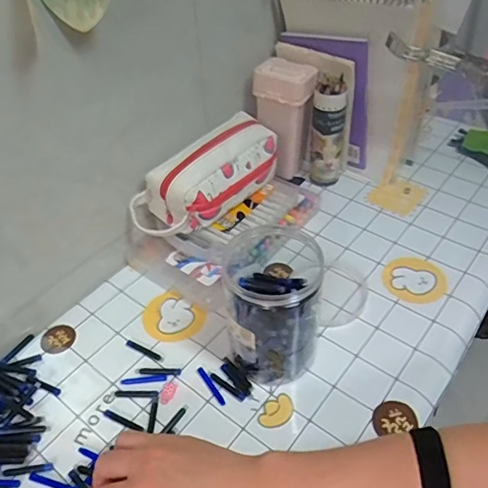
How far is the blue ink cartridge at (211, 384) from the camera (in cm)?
52.9
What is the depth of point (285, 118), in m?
0.713
